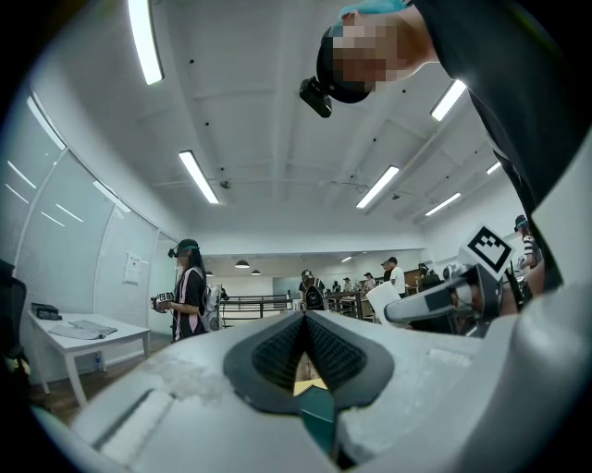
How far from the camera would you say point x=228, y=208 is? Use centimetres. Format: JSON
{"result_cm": 357.5}
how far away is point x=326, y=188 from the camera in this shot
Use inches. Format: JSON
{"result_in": 134.8}
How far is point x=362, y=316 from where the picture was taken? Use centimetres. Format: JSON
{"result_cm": 312.3}
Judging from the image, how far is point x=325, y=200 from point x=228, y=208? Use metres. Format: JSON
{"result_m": 2.696}
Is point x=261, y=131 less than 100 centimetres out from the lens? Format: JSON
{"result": false}
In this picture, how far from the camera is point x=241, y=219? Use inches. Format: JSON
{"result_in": 138.7}
